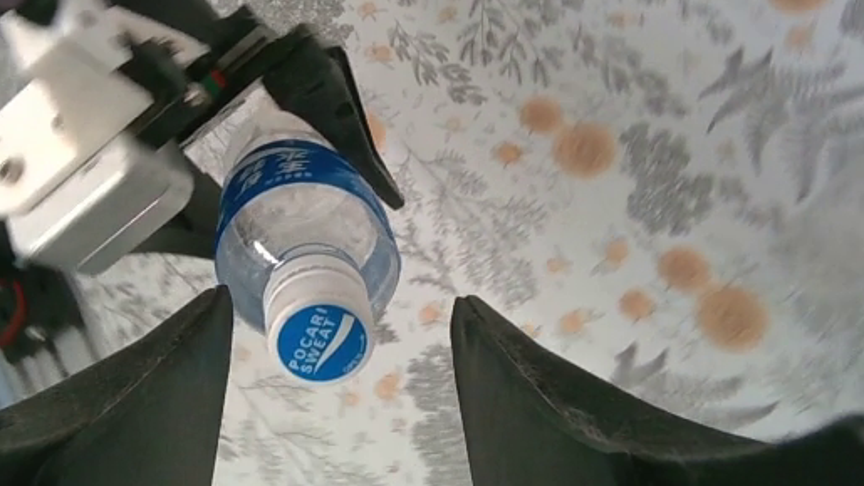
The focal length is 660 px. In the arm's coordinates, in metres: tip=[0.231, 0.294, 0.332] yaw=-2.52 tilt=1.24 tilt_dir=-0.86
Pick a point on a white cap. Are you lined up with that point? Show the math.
White cap: pixel (317, 307)
Going straight down, the gripper lands at: (373, 334)
Error right in the picture ≈ -0.014 m
Error up in the picture ≈ 0.006 m
Picture right, in the arm's axes = (cos(yaw), sin(yaw)) = (cos(-2.52), sin(-2.52)) = (-0.813, -0.582)
Picture up, in the arm's axes = (-sin(yaw), cos(yaw)) = (0.582, -0.813)
Move = error right * picture right + error up * picture up = -0.014 * (-0.813, -0.582) + 0.006 * (0.582, -0.813) = (0.015, 0.003) m
Target = tip + move = (0.231, 0.294) + (0.015, 0.003) = (0.246, 0.297) m
Distance to move = sqrt(0.015^2 + 0.003^2) = 0.015 m
Lined up (within 0.02 m)? 0.015 < 0.02, so yes
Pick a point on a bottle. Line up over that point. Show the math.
Bottle: pixel (306, 250)
Going straight down, the gripper lands at: (373, 334)
Error right in the picture ≈ -0.022 m
Error up in the picture ≈ 0.028 m
Picture right, in the arm's axes = (cos(yaw), sin(yaw)) = (cos(-2.52), sin(-2.52)) = (-0.813, -0.582)
Picture up, in the arm's axes = (-sin(yaw), cos(yaw)) = (0.582, -0.813)
Move = error right * picture right + error up * picture up = -0.022 * (-0.813, -0.582) + 0.028 * (0.582, -0.813) = (0.034, -0.010) m
Target = tip + move = (0.231, 0.294) + (0.034, -0.010) = (0.265, 0.284) m
Distance to move = sqrt(0.034^2 + (-0.010)^2) = 0.035 m
Already lined up (within 0.02 m)? 0.035 >= 0.02, so no
